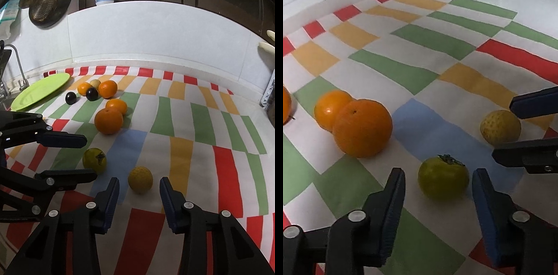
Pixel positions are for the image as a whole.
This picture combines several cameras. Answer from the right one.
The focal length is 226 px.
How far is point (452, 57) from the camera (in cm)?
23.3
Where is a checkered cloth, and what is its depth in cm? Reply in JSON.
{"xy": [426, 44], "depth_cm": 25.5}
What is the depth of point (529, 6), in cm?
36.0
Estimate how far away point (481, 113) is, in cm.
17.7
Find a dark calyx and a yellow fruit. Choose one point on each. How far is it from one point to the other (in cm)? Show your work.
Dark calyx: at (450, 159), depth ≈ 12.6 cm
Yellow fruit: at (500, 127), depth ≈ 14.3 cm
Gap in the image plane ≈ 3.8 cm
Depth gap = 14.3 - 12.6 = 1.7 cm
Straight-line distance = √(gap in the image plane² + depth gap²) = √(3.8² + 1.7²) = 4.2 cm
